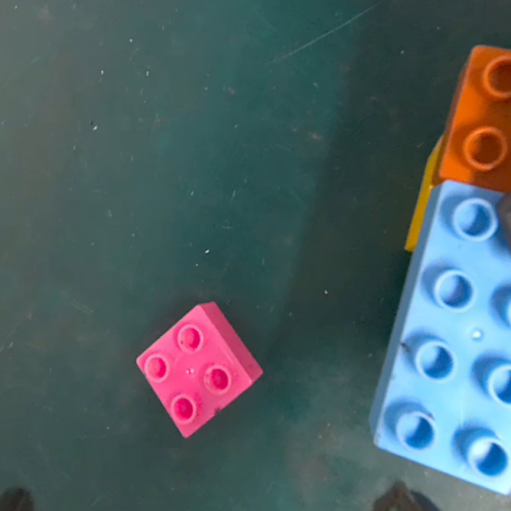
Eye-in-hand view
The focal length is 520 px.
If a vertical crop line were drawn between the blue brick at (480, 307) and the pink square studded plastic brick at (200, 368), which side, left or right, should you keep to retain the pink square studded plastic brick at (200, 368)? left
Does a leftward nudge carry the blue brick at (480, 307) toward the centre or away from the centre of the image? toward the centre
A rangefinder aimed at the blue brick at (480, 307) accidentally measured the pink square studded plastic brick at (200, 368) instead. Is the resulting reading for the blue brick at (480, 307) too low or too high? too high
